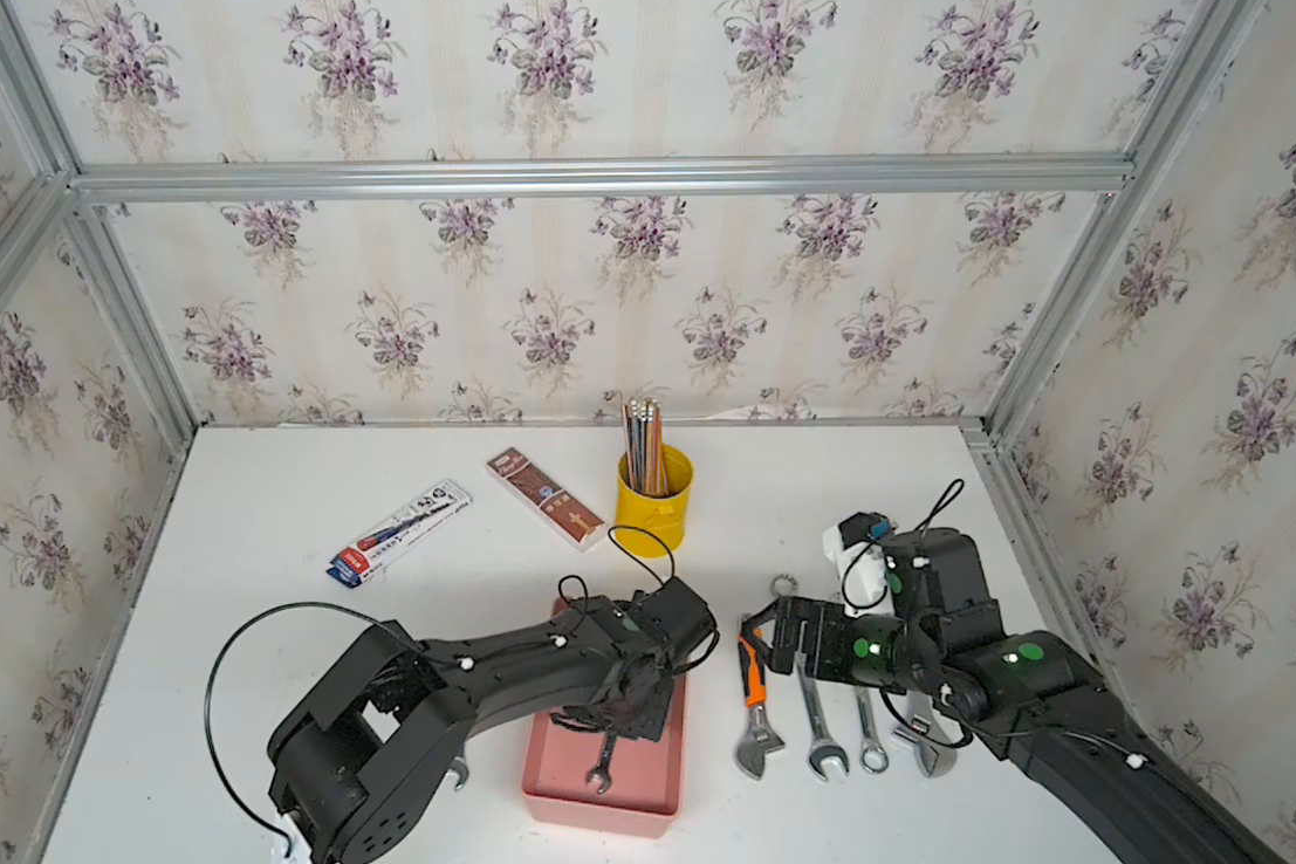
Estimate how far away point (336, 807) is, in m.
0.51
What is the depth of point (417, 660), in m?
0.55
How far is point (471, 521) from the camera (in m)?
1.13
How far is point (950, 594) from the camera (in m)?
0.61
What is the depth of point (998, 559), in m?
1.10
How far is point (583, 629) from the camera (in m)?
0.67
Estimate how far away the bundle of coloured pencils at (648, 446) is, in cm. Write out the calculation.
Actual size ≈ 11.6 cm
Endpoints: (646, 400), (650, 493)
Size in the image = √((650 - 646)² + (493 - 400)²) = 93 px
Focal length ≈ 860 px
Distance = focal length · actual size / size in the image = 860 · 11.6 / 93 = 107.3 cm
